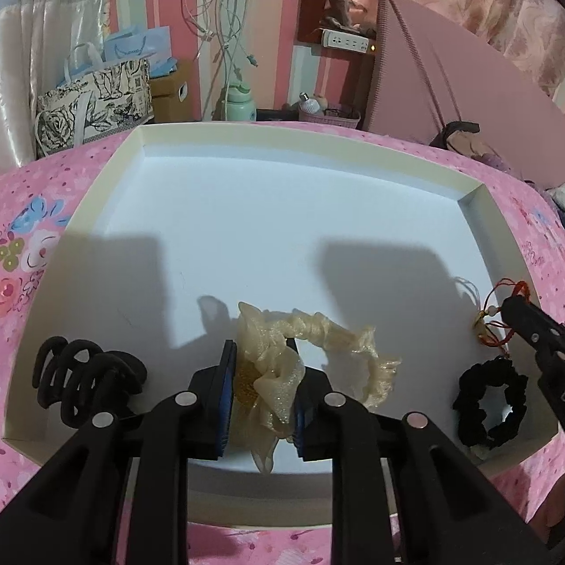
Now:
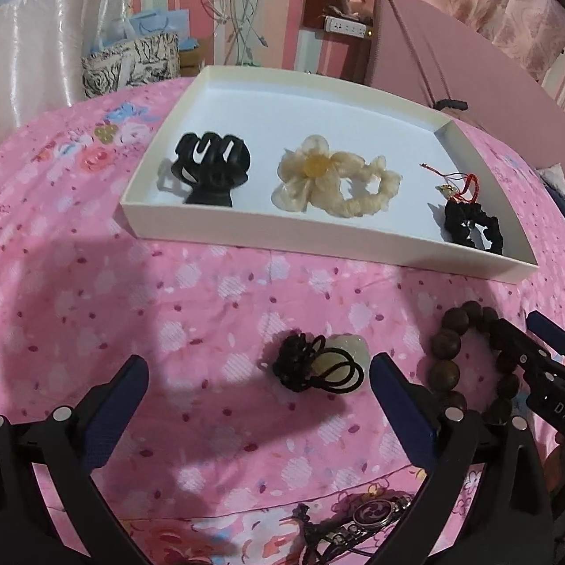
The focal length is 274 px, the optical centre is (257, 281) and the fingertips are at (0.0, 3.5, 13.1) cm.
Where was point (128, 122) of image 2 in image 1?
[36, 230]
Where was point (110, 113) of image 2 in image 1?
[16, 218]
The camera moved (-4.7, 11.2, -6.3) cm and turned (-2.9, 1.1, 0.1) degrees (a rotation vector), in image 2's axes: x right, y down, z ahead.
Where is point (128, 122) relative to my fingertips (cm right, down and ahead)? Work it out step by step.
Match in image 1: (36, 230)
Lens distortion: too large to triangulate
Depth by eye ~ 21.6 cm
Right of the camera ~ -12.8 cm
Down from the camera ~ -15.8 cm
From the fingertips = (right, down, depth) - fingertips = (-12.8, -15.8, 21.6) - (0.0, 3.5, 13.1) = (-12.8, -19.3, 8.5) cm
Would the fingertips close on that exact spot? no
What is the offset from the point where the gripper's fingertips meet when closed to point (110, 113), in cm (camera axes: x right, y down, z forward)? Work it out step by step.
Match in image 1: (16, 218)
Lens distortion: too large to triangulate
Depth by eye ~ 20.6 cm
Right of the camera ~ -14.7 cm
Down from the camera ~ -16.8 cm
From the fingertips = (right, down, depth) - fingertips = (-14.7, -16.8, 20.6) - (0.0, 3.5, 13.1) = (-14.7, -20.3, 7.5) cm
Would the fingertips close on that exact spot? no
